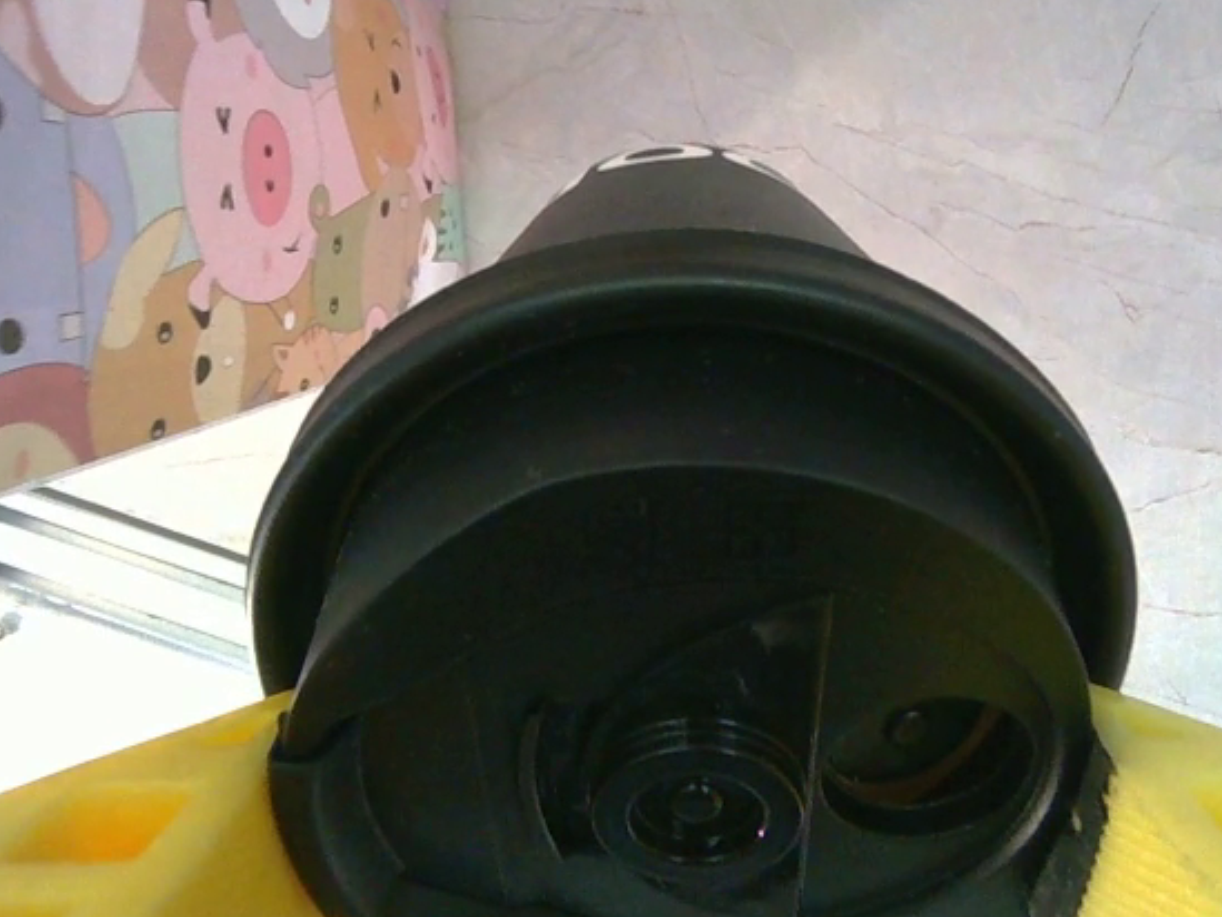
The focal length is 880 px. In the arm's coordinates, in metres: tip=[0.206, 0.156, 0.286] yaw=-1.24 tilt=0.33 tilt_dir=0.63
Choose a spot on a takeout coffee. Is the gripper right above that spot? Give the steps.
Takeout coffee: pixel (686, 539)
Where the gripper would land: (684, 735)
Gap right in the image ~ 0.003 m
Gap up in the image ~ 0.027 m
Image right, in the arm's axes = (cos(yaw), sin(yaw)) = (cos(-1.24), sin(-1.24)) = (0.325, -0.946)
Image up, in the arm's axes = (-sin(yaw), cos(yaw)) = (0.946, 0.325)
Move = gap right * image right + gap up * image up = 0.003 * (0.325, -0.946) + 0.027 * (0.946, 0.325) = (0.027, 0.006) m
Goal = tip + move = (0.206, 0.156) + (0.027, 0.006) = (0.233, 0.162) m
Distance to move = sqrt(0.027**2 + 0.006**2) = 0.028 m
Lined up (within 0.02 m)? 0.028 >= 0.02, so no
